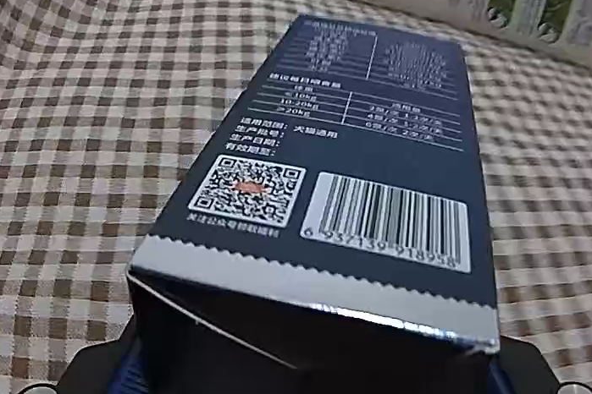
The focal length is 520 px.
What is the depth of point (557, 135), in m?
0.245
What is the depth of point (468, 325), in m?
0.080
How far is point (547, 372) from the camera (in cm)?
8.4
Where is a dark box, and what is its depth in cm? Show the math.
Position in the image: (345, 206)
Endpoints: (165, 206), (493, 278)
Span in pixels = √((493 - 165)² + (278 - 206)²) = 336 px
Physical span ≈ 6.3 cm
Distance = focal length × physical span / span in pixels = 520 × 6.3 / 336 = 9.8 cm
